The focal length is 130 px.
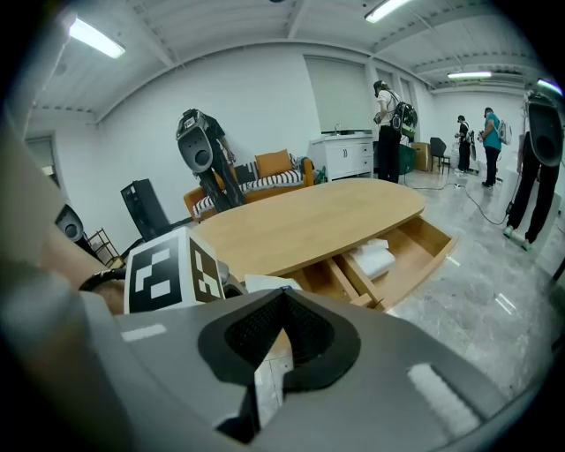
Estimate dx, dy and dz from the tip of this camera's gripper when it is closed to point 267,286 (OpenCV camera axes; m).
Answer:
(-0.020, 0.048, 0.099)

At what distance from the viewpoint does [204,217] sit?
1.532 metres

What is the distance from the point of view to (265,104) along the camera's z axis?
1.628 m

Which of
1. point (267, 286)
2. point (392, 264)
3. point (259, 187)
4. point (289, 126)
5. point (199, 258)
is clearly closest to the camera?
point (199, 258)

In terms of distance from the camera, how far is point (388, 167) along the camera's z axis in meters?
1.474

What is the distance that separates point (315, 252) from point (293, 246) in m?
0.052

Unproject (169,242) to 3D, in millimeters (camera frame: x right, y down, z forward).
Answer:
(-85, 13, 82)

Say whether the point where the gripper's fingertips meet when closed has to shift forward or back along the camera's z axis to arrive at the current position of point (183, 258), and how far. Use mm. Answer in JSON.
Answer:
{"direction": "back", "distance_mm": 27}

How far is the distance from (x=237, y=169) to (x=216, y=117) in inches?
34.42

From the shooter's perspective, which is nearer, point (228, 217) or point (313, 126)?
point (228, 217)

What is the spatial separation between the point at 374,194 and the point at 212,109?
2.386 m

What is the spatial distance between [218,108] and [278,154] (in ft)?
3.920

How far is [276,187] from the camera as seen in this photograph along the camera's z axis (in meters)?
1.587

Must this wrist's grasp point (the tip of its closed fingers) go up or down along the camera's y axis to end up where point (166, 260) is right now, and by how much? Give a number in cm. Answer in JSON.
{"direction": "up", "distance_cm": 2.7}

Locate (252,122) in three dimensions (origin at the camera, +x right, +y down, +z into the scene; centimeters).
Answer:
(-48.4, -155.4, 171.6)

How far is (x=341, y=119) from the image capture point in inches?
79.60

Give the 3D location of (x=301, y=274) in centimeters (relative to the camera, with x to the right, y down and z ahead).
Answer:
(4.4, 12.8, 32.5)

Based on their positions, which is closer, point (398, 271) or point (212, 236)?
point (398, 271)

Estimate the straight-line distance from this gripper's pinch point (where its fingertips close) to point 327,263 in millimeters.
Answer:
191

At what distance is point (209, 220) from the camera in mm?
579

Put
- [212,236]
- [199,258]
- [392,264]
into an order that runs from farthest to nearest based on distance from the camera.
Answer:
1. [212,236]
2. [392,264]
3. [199,258]

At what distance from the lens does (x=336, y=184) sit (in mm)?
643

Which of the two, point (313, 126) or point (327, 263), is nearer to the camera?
point (327, 263)

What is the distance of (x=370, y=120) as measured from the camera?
210.6 centimetres

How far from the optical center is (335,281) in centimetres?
25.7

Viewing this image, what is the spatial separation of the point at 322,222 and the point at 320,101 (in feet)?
8.630

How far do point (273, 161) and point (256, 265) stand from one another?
1.873 meters
